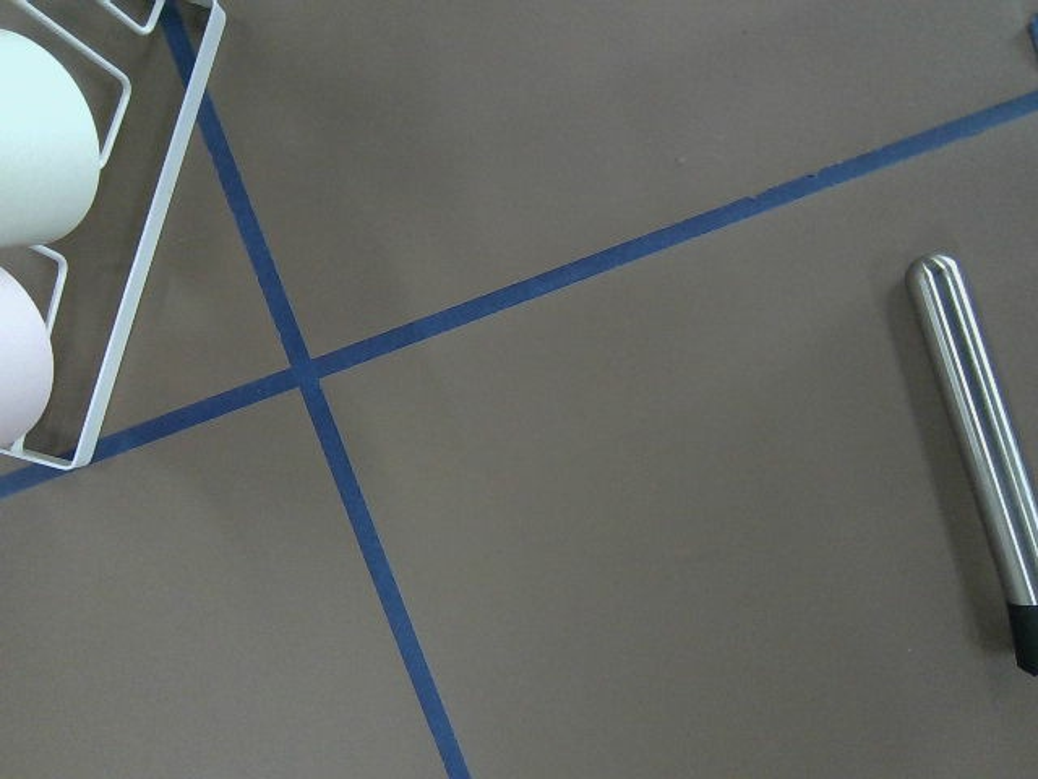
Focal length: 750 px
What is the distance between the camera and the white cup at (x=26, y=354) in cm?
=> ~26.4 centimetres
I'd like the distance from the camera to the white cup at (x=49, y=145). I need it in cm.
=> ~25.5 centimetres
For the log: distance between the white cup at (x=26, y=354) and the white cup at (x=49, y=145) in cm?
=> ~7.3 centimetres
